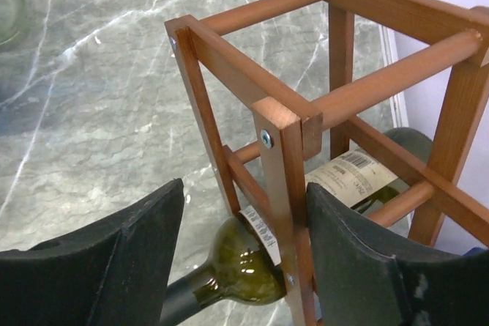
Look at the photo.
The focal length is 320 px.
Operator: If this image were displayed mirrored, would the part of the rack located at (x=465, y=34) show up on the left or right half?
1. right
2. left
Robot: 2
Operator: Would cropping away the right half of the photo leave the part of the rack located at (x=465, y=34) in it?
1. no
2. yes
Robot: 1
